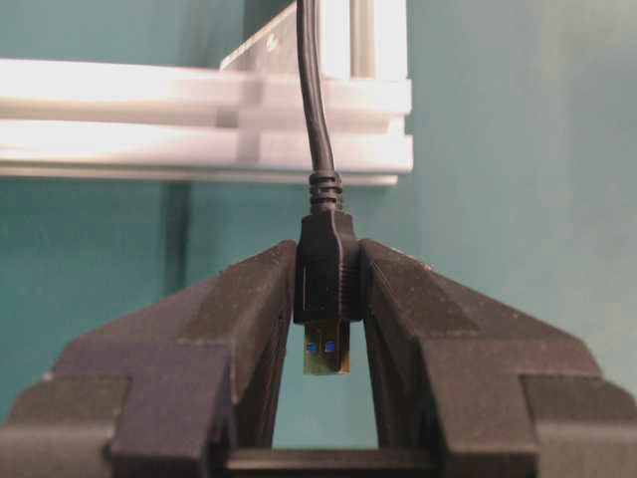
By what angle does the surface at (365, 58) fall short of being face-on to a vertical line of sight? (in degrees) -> Around 35 deg.
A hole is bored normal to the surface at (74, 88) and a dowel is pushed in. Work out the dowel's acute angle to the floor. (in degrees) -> Around 81 deg.
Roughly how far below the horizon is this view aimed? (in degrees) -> Around 79 deg.
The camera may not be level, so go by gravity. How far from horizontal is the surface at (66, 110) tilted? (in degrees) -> Around 49 deg.
